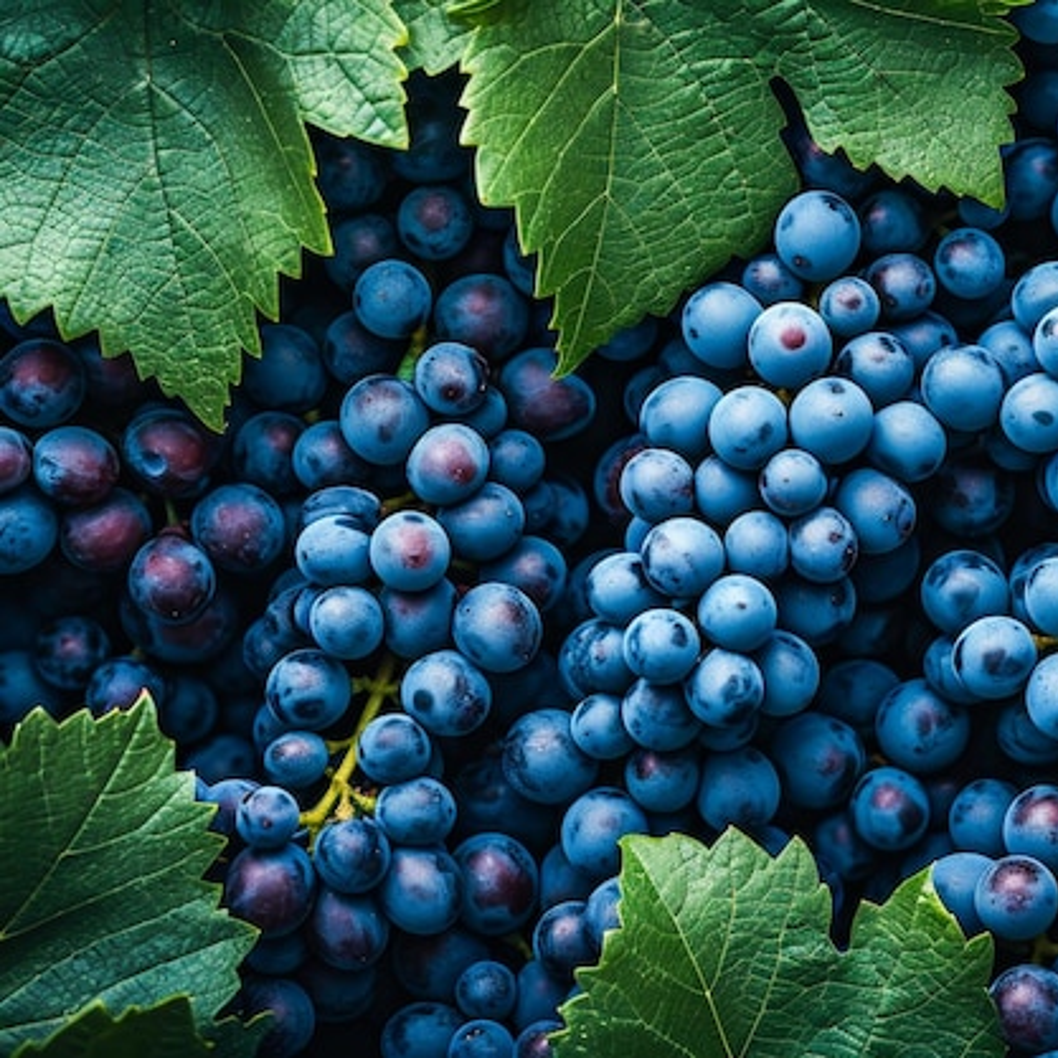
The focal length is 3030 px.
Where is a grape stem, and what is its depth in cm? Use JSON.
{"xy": [343, 775], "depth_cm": 47.0}
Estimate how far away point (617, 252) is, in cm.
48.0
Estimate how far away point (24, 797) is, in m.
0.450
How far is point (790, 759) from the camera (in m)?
0.471
